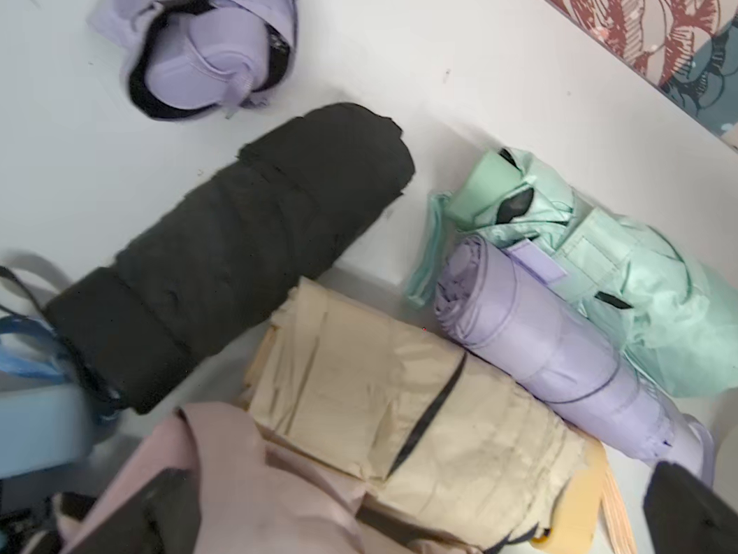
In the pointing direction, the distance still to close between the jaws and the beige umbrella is 7.8 centimetres.
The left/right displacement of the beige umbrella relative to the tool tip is 0.4 centimetres to the left.
